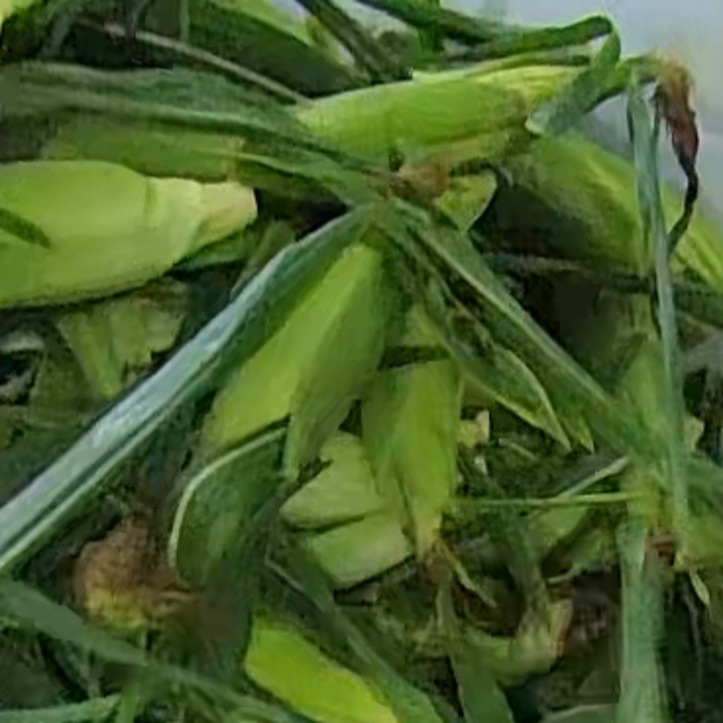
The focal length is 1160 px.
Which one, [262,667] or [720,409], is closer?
[262,667]

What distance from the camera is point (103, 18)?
2.323 feet

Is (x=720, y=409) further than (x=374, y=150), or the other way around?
(x=720, y=409)

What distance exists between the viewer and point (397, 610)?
0.58 metres

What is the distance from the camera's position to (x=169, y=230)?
600mm

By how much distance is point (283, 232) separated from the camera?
621 millimetres

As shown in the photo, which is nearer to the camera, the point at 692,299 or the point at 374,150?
the point at 374,150

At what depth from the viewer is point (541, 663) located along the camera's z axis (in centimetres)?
58.2

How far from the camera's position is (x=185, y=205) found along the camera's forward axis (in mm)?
600

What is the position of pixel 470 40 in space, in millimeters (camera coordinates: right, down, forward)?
(61, -178, 655)

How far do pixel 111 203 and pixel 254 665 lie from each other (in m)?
0.23

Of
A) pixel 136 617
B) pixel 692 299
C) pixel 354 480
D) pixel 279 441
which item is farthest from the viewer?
pixel 692 299

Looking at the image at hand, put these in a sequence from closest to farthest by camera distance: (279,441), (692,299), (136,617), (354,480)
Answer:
(136,617) < (279,441) < (354,480) < (692,299)

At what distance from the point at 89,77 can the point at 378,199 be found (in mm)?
162

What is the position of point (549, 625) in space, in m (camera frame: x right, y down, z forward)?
(0.094, 0.133, 0.578)

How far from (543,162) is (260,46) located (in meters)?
0.19

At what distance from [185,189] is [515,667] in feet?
0.97

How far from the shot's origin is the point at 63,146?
0.61 meters

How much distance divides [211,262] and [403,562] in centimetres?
18.8

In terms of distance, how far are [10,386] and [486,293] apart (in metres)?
0.25

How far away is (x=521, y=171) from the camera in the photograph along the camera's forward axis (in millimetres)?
654

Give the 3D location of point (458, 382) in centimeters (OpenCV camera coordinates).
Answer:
(5.1, 1.1, 60.3)

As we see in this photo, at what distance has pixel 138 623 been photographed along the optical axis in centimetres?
47.7
